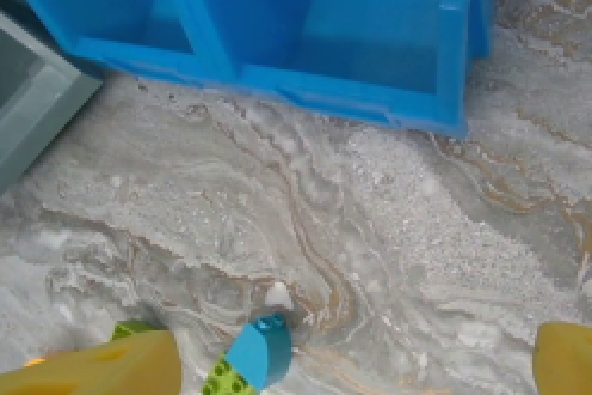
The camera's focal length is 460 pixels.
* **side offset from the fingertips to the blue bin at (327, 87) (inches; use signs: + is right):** -0.5
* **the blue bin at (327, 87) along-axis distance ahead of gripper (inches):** 7.1
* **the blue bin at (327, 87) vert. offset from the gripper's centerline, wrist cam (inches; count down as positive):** -0.3
